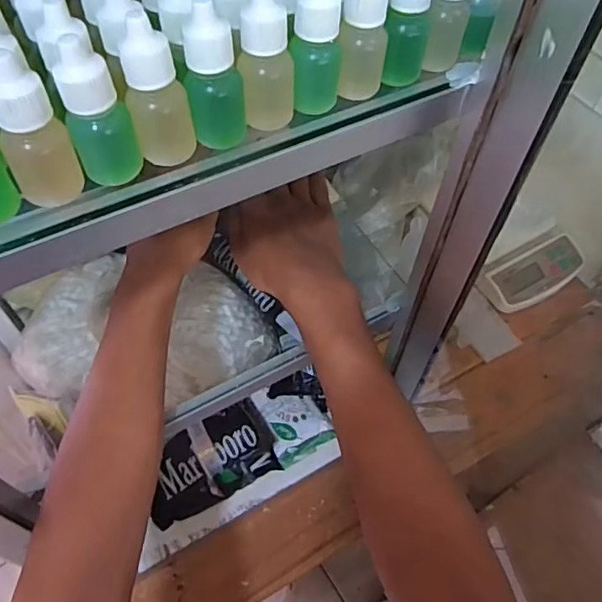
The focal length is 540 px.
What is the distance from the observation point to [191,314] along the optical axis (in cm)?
54.1

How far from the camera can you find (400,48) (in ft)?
0.823

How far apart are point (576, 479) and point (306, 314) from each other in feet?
1.603

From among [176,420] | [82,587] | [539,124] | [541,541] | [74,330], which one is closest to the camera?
[539,124]

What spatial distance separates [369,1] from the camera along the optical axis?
0.220 meters

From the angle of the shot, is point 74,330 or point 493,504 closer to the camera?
point 74,330

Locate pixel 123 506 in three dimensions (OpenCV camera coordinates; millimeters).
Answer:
(-105, 121, 321)

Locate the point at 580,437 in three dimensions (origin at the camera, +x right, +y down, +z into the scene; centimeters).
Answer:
(35.4, 17.3, 69.0)

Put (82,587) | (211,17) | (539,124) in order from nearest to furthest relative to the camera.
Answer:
(211,17) < (539,124) < (82,587)

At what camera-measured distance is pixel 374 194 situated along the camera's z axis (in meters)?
0.694

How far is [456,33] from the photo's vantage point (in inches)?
10.19

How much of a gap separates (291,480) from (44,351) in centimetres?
28.2

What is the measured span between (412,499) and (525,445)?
401mm

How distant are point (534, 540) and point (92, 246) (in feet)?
2.124

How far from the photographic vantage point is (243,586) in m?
0.560

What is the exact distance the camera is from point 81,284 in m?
0.551

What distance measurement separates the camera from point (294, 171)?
25.9 cm

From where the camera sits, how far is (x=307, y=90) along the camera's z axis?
0.784ft

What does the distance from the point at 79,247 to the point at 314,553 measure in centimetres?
47.7

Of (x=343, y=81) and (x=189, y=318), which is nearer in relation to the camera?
(x=343, y=81)

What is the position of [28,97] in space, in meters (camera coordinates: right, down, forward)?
(-0.089, -0.066, 0.177)

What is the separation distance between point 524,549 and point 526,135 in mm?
586

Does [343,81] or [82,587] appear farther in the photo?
[82,587]
